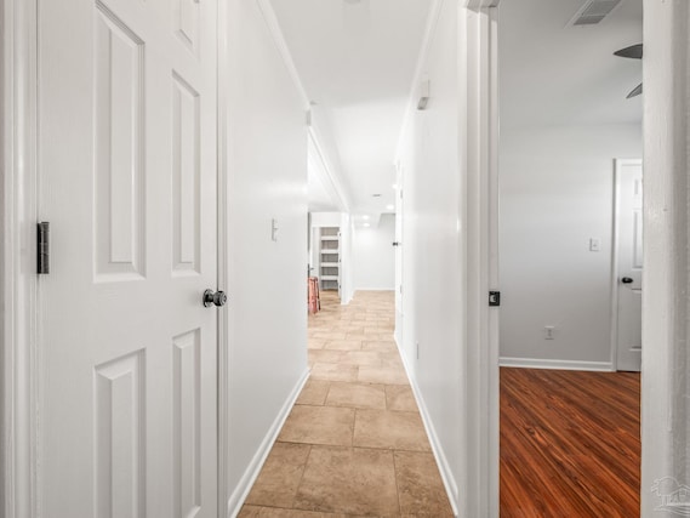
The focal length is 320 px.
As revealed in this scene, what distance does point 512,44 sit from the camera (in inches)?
82.0

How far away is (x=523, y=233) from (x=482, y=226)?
2477 millimetres

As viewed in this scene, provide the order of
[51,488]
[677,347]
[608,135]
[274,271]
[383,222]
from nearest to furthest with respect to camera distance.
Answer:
[677,347] → [51,488] → [274,271] → [608,135] → [383,222]

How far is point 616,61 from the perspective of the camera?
7.48 ft

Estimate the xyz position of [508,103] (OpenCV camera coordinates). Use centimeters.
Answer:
(143, -136, 291)

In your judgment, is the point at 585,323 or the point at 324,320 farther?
the point at 324,320

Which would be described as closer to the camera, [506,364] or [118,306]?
[118,306]

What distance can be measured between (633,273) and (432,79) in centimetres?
291

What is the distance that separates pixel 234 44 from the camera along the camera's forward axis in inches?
54.8

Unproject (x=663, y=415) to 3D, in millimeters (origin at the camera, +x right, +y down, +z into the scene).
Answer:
(404, 199, 431)

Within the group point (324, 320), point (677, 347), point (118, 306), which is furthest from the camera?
point (324, 320)

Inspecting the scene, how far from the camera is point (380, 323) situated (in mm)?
5469

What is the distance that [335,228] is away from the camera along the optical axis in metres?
9.60

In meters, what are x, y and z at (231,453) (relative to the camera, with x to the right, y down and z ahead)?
(-0.48, 0.81, 1.33)

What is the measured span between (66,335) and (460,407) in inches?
51.6

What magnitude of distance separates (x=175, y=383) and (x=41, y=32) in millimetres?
894

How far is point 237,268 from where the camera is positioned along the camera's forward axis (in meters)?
1.41

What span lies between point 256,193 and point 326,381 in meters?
1.85

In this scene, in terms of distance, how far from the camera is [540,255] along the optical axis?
3375mm

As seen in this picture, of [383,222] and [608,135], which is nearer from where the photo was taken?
[608,135]

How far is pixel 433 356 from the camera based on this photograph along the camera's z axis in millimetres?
1971

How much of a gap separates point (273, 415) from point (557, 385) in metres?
2.52

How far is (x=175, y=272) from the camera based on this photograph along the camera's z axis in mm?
974
